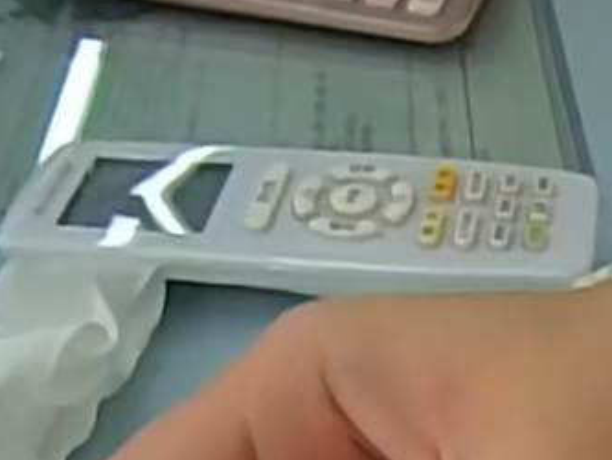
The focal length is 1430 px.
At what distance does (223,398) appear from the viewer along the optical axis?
221 millimetres

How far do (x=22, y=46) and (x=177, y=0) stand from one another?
0.192 feet

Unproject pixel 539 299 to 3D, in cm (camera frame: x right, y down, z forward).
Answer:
(3.8, 1.1, 23.5)

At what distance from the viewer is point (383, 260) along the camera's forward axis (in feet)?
1.21

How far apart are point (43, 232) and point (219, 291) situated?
52 mm

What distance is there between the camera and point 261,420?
0.716 feet

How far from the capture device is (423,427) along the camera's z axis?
0.707 ft

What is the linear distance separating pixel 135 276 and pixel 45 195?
4.5 centimetres

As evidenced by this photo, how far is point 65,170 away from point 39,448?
0.10 meters

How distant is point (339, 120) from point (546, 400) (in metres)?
0.27

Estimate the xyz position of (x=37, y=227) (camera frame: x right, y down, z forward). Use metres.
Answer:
(-0.074, -0.001, 0.394)

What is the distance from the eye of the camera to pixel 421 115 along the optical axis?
1.554 ft

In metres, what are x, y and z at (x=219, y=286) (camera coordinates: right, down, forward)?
(-0.023, 0.015, 0.384)

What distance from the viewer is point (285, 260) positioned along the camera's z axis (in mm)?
374

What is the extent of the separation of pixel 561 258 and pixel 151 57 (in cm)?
20.6

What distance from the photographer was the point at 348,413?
21.9cm

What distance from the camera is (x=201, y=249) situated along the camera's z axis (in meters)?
0.38

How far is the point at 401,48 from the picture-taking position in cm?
49.3
